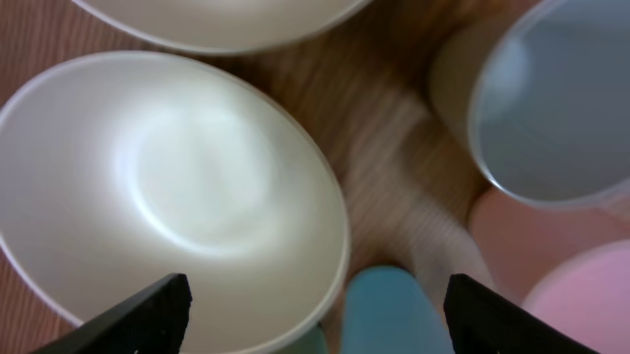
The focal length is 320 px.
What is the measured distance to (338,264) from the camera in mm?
163

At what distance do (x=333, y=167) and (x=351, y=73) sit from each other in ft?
0.194

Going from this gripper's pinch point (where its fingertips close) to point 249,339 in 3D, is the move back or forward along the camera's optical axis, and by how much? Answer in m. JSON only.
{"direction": "forward", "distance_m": 0.092}

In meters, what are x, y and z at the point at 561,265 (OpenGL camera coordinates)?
(0.104, -0.038, -0.132)

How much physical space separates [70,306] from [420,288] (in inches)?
8.47

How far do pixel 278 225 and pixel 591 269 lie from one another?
16.6 cm

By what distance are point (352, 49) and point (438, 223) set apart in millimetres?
129

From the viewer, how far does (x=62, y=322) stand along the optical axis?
0.265m

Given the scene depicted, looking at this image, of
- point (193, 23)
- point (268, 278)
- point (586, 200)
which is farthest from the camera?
point (268, 278)

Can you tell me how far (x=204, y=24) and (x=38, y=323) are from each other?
0.933 feet

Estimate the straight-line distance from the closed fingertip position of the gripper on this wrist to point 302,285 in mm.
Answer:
102

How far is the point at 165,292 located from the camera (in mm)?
82

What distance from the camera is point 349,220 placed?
0.221m

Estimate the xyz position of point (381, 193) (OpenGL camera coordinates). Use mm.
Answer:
(46, -12, -212)

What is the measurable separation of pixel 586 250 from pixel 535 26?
11.7 centimetres

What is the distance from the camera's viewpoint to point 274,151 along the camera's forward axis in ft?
0.660

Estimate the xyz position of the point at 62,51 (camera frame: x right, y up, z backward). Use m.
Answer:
(-0.142, 0.071, -0.180)

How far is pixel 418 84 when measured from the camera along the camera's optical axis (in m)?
0.183

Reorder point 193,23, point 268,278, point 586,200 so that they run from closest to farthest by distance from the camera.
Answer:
point 586,200 → point 193,23 → point 268,278

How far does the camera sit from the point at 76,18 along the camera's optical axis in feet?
0.566

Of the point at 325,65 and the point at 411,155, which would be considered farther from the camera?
the point at 411,155

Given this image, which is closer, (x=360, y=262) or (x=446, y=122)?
(x=446, y=122)

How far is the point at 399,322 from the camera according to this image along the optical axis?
0.181 meters

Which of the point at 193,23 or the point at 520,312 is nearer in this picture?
the point at 520,312

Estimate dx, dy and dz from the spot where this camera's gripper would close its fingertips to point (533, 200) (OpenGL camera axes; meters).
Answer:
(0.081, 0.026, -0.021)

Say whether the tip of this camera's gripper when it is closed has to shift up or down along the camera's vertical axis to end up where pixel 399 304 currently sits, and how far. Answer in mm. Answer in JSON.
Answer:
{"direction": "down", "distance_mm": 44}

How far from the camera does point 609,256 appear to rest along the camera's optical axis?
126 millimetres
